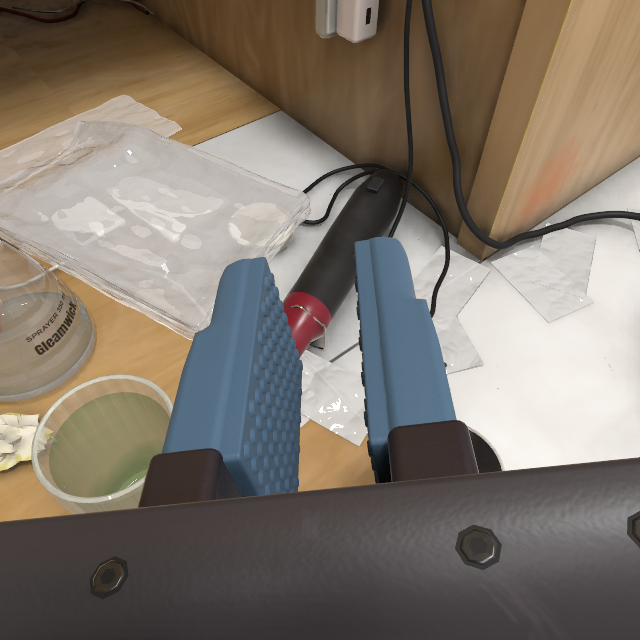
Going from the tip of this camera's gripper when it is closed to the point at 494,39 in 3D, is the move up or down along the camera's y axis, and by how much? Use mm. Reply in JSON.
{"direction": "up", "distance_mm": 195}

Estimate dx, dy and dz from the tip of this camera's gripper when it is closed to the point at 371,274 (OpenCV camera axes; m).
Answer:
(0.009, -0.007, -0.024)

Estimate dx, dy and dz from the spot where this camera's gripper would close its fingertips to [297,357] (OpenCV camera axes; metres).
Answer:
(-0.007, 0.012, 0.006)

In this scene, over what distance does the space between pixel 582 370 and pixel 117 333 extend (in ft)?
1.21

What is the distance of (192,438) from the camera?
85 mm

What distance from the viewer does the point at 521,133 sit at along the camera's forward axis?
1.282 ft

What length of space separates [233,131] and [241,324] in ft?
1.84

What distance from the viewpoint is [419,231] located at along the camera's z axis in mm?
515

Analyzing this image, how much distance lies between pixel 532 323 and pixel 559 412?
83 mm

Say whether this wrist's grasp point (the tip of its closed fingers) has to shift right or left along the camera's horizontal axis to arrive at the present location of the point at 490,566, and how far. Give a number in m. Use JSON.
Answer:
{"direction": "right", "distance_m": 0.017}

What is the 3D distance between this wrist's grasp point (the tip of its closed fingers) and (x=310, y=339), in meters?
0.27

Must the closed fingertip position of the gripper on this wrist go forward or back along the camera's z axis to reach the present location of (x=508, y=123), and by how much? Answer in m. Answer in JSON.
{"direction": "forward", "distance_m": 0.264}

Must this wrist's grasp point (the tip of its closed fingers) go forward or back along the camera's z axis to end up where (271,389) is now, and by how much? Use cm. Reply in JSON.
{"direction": "back", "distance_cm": 2.4}

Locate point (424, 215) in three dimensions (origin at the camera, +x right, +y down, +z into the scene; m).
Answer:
(0.102, -0.102, 0.529)

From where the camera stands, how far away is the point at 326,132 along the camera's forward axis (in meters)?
0.59

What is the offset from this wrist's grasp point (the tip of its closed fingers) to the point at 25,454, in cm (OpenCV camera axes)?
(-19.7, 9.2, 22.7)

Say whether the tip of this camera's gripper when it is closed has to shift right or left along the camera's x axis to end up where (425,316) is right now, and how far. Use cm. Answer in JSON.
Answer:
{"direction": "right", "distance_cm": 1.7}

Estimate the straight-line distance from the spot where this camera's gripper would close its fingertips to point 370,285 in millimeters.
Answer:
28

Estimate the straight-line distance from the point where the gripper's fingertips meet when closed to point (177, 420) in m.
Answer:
0.05

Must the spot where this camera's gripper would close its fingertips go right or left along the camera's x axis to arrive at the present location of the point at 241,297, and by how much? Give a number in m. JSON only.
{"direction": "left", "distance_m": 0.017}
